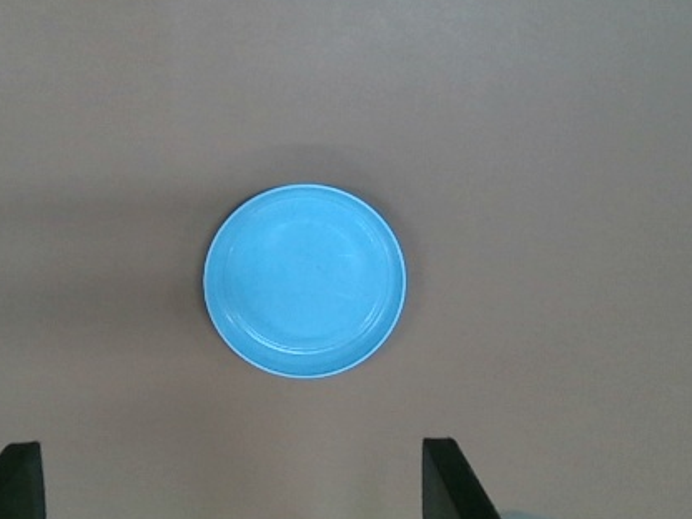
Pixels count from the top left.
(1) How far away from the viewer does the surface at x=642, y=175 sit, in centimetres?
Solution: approximately 65.9 centimetres
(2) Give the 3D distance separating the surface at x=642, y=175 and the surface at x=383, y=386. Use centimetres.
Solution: approximately 33.3 centimetres
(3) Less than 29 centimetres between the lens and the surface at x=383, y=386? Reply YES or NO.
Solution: NO
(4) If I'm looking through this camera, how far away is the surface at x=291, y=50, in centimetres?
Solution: approximately 59.9 centimetres
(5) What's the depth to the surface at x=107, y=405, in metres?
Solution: approximately 0.674 metres
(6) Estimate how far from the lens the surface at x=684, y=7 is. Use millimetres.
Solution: approximately 621 millimetres
